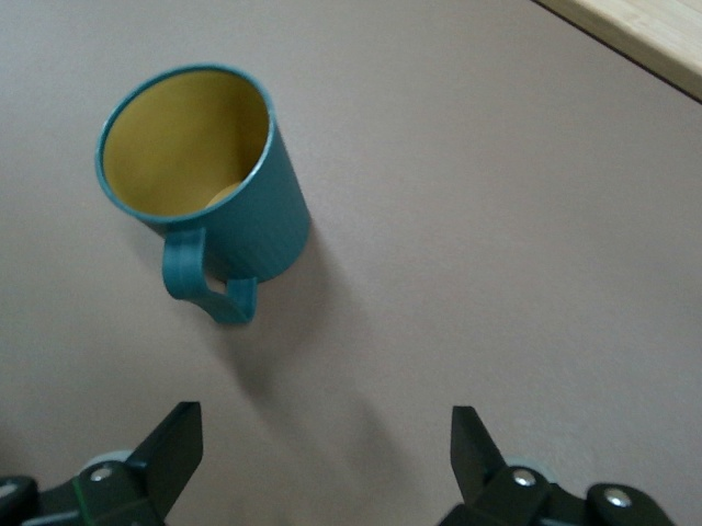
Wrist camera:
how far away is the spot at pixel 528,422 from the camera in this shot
8.6 inches
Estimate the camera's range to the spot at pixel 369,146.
11.4 inches
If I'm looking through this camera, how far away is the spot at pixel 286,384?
9.4 inches
